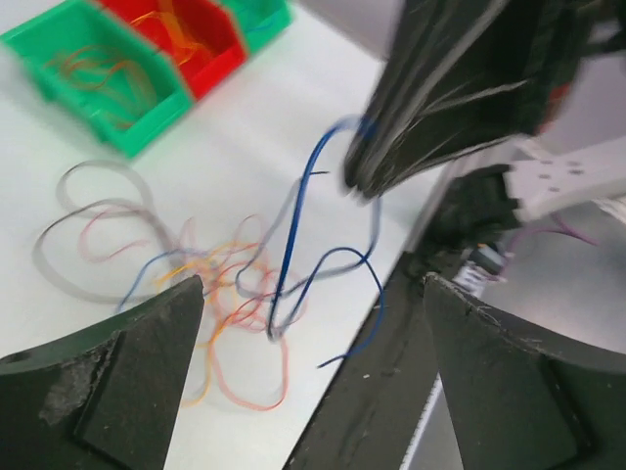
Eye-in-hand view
### Order the spot at pixel column 402, row 320 and the spot at pixel column 393, row 176 by distance to the camera: which is closest?
spot at pixel column 393, row 176

### What is the depth value of the spot at pixel column 10, row 167 (centimeters)? Digits only.
46.1

### What's the straight distance from the spot at pixel column 108, row 284 over to the spot at pixel column 10, row 167 (centimeters)? Digits only.
19.0

### The spot at pixel column 108, row 284 closer than the spot at pixel column 432, row 23? (yes/no)
no

### What's the as-the-crow-flies distance from the spot at pixel column 402, row 320 to the spot at pixel column 469, row 62 (centimeters)? Digits only.
42.4

### For the spot at pixel column 469, row 62 and the spot at pixel column 439, row 421, whose distance to the camera is larger?
spot at pixel column 439, row 421

### How far is the spot at pixel column 432, row 23 away from the spot at pixel column 393, row 176 (centimeters)? Digits only.
5.5

